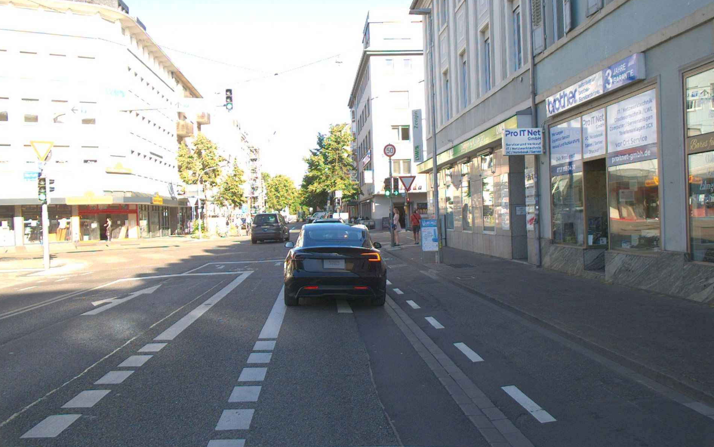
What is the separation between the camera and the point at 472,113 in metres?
21.3

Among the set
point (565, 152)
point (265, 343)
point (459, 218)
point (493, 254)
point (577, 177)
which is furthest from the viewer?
point (459, 218)

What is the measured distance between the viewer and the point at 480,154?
20.0 metres

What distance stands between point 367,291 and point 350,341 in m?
2.19

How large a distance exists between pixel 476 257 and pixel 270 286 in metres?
7.64

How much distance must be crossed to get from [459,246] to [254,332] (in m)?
16.2

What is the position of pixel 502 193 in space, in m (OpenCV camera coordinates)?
(4.33, -0.85, 18.11)

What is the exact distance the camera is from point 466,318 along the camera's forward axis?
361 inches

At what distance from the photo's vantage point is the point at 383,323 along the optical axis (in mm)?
9491

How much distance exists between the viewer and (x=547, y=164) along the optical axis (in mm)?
14755

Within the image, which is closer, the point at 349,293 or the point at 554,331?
the point at 554,331

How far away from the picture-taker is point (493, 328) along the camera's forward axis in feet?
27.1

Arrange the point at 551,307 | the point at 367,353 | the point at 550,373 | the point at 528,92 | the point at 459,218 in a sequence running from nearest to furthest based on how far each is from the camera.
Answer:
1. the point at 550,373
2. the point at 367,353
3. the point at 551,307
4. the point at 528,92
5. the point at 459,218

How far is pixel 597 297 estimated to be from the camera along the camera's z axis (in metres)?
10.00

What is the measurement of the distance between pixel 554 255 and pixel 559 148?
2378mm

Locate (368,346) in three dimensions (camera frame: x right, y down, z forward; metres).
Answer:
(0.15, 1.46, 7.64)

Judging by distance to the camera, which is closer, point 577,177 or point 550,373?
point 550,373

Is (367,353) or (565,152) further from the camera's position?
(565,152)

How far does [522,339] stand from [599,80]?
247 inches

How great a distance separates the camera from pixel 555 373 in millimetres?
5886

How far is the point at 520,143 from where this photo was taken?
14.7 metres

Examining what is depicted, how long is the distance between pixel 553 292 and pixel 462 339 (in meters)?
3.81

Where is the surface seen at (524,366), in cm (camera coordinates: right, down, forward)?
(173, 141, 629)
